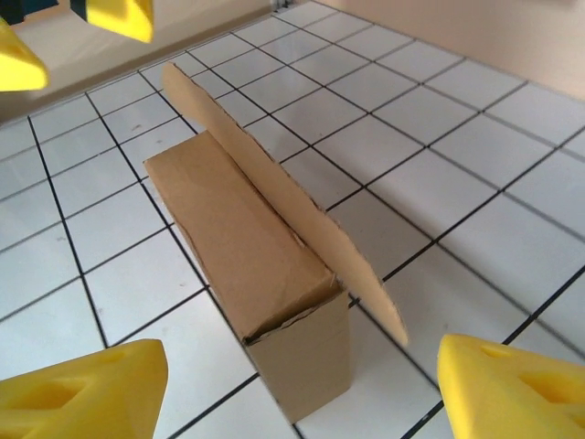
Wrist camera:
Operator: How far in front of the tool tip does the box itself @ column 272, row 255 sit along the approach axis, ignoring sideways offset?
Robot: That'd be 0.076 metres.
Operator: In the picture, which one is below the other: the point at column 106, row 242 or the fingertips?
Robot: The fingertips appear below the point at column 106, row 242 in the picture.
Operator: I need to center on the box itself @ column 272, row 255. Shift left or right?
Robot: Left, that's it.
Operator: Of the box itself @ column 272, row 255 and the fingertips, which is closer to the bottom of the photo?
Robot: The fingertips are nearer the bottom of the photo than the box itself @ column 272, row 255.
